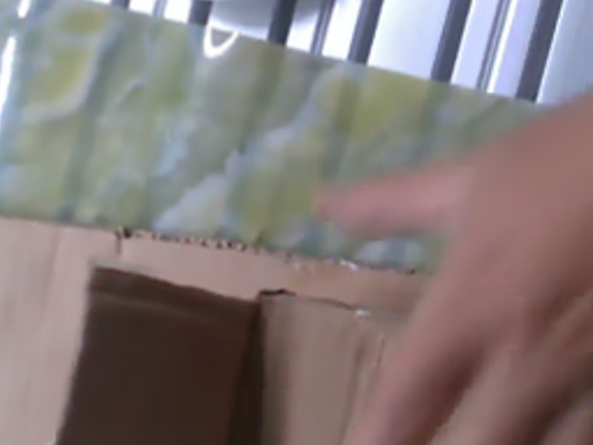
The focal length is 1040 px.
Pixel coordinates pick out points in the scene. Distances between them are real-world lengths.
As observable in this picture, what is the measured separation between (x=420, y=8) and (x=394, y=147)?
6.4 cm

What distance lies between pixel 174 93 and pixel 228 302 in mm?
197

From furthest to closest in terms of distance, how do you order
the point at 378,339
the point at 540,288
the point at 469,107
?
the point at 469,107 → the point at 378,339 → the point at 540,288

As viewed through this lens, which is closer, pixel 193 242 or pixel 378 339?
pixel 378 339

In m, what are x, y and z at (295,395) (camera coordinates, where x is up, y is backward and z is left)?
(-0.052, -0.315, 0.000)

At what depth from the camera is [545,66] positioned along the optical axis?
454mm

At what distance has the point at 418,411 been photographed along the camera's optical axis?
0.830 feet

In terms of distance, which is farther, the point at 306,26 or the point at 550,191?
the point at 306,26

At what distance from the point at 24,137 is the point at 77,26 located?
0.06 m

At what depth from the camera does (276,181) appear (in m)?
0.47

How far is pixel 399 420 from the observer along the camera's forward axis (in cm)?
25.4

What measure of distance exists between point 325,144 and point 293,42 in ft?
0.16

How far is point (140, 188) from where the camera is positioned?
1.596 ft

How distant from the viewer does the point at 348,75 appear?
1.546 ft

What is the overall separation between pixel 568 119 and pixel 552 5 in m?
0.22

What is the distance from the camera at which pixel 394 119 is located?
0.46 meters

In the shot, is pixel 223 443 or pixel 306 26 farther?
pixel 306 26

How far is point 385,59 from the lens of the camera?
470 mm

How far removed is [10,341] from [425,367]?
0.928ft

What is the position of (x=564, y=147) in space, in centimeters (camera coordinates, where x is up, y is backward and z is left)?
(1.8, -25.2, -6.5)

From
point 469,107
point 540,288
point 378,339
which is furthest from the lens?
point 469,107

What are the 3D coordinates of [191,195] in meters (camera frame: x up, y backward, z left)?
(0.012, -0.481, 0.048)

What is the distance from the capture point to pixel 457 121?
0.46 m
